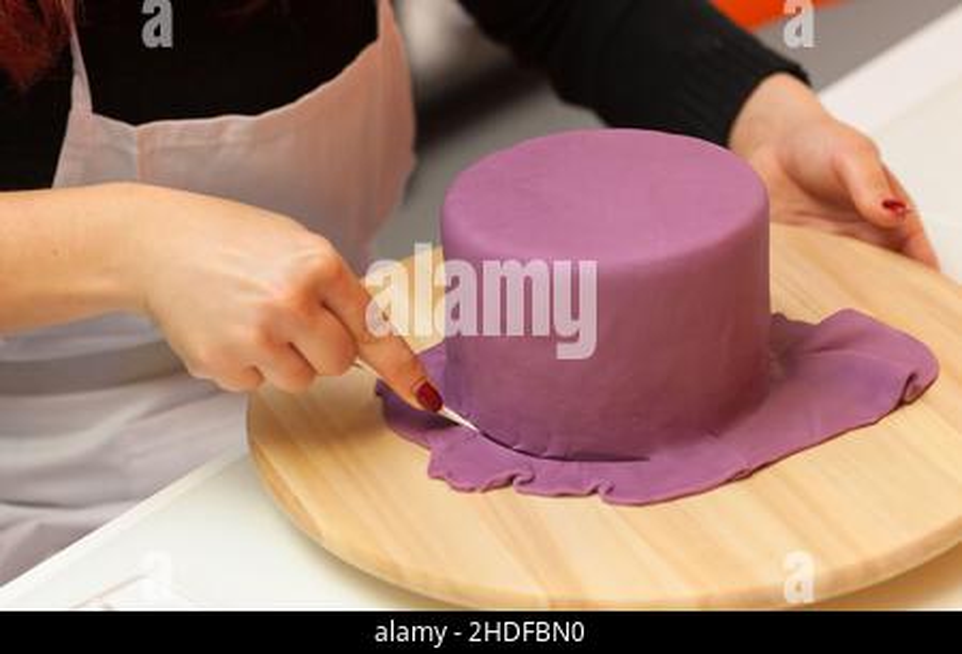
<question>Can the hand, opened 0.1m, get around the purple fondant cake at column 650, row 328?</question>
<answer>No</answer>
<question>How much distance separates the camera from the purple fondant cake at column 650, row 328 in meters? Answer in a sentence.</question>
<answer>The purple fondant cake at column 650, row 328 lies at roughly 1.119m from the camera.</answer>
